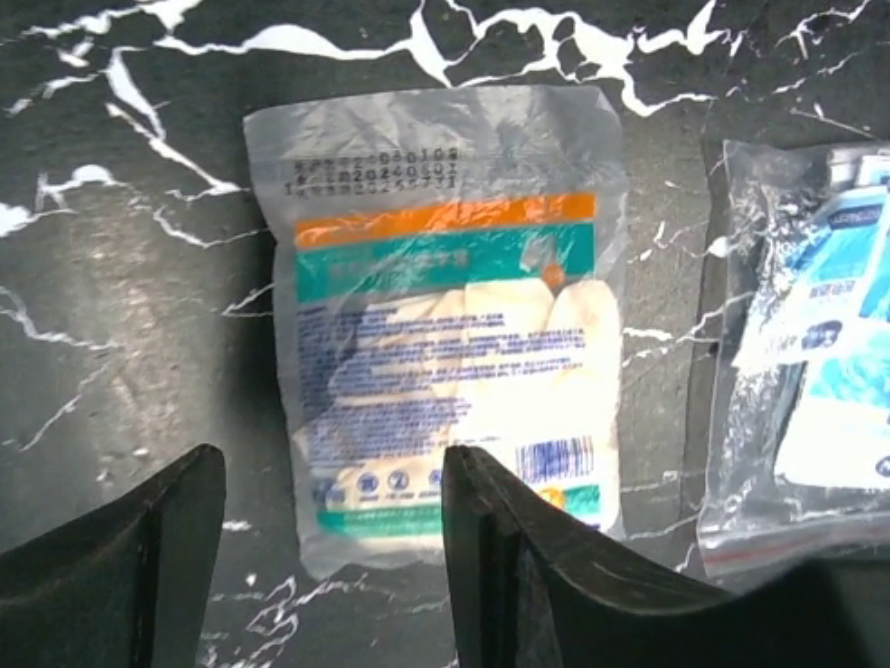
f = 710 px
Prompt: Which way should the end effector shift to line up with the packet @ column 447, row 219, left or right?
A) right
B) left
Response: A) right

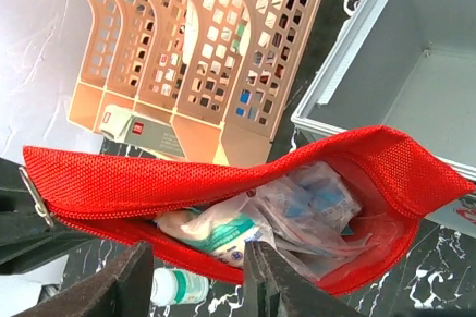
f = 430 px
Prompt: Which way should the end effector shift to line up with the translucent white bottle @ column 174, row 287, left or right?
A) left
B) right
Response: A) left

